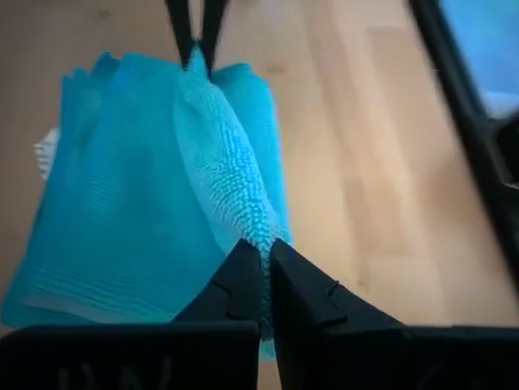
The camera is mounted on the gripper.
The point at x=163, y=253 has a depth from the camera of 16 centimeters.
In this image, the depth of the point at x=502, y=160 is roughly 22 centimeters.
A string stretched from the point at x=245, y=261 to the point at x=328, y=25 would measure 23 centimeters.
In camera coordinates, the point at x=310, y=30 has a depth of 26 centimeters.
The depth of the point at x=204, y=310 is 6 centimeters.
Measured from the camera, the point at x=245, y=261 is 9 centimeters away.
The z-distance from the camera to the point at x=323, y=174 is 21 centimeters.
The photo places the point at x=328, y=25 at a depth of 27 centimeters.
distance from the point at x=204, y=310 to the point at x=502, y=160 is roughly 22 centimeters
